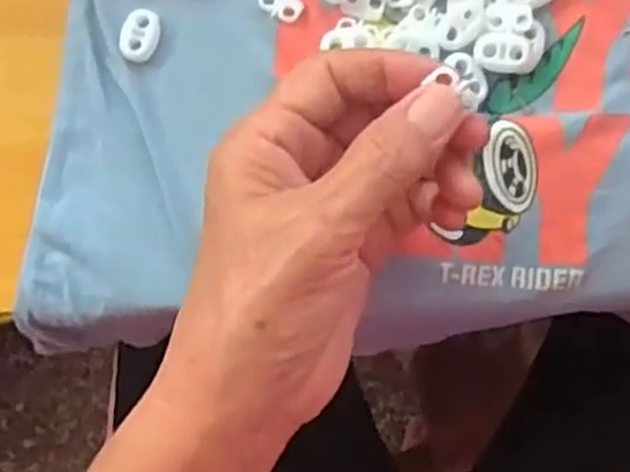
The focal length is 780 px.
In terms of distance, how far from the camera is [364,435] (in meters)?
0.510

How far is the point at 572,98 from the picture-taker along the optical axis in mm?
322

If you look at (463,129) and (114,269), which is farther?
(114,269)

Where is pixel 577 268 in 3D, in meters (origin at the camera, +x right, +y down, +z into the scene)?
(0.103, 0.013, 0.310)

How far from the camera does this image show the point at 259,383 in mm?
236

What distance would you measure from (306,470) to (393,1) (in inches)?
11.88

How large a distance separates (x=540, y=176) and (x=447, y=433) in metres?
0.472

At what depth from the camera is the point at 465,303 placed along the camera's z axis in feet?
1.035

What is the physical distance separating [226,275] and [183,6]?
5.97 inches

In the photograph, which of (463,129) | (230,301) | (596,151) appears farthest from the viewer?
(596,151)

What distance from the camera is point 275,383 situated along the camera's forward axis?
0.782 feet

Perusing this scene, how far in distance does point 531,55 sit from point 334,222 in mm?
140

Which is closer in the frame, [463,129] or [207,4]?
[463,129]

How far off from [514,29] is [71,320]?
217 mm

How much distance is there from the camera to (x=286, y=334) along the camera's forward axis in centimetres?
23.2

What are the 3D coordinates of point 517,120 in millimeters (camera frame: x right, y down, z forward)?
(83, -47, 322)

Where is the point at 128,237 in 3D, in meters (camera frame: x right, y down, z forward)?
(-0.078, 0.001, 0.327)

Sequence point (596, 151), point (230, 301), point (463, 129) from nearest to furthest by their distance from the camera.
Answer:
point (230, 301)
point (463, 129)
point (596, 151)

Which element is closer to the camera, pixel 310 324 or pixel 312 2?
pixel 310 324

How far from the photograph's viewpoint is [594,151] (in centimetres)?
31.8

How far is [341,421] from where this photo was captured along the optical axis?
0.508m

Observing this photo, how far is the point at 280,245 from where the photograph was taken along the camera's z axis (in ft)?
0.754

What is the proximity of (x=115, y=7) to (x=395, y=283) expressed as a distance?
6.54 inches
